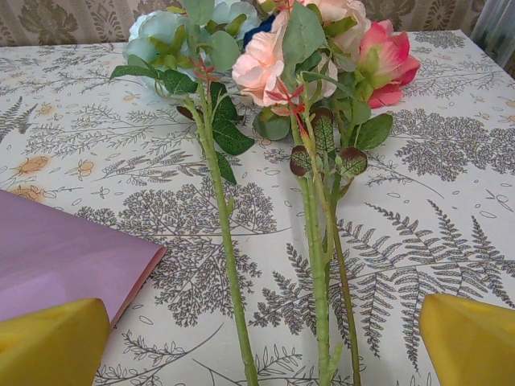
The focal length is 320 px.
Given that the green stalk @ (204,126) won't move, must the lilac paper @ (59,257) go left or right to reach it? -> right
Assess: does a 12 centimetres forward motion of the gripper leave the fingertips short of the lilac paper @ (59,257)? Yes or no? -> No
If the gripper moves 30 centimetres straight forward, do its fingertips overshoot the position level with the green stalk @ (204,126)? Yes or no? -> Yes
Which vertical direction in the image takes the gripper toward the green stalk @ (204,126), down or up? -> up
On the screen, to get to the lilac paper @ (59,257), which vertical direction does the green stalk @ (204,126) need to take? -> down
